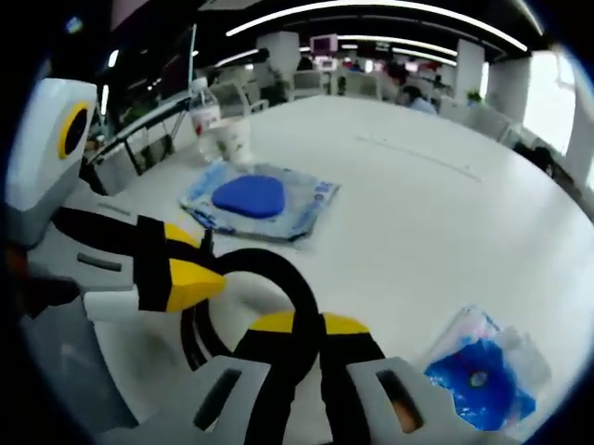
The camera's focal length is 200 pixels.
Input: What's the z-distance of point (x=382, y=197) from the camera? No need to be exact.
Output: 24 cm, roughly.
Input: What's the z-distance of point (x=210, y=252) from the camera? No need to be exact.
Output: 13 cm, roughly.
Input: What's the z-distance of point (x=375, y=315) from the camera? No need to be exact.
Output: 14 cm, roughly.
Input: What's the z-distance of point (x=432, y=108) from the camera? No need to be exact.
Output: 166 cm, roughly.
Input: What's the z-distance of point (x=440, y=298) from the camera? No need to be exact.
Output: 14 cm, roughly.
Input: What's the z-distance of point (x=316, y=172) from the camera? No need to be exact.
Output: 29 cm, roughly.
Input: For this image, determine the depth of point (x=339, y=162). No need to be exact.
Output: The camera is 31 cm from point (x=339, y=162).
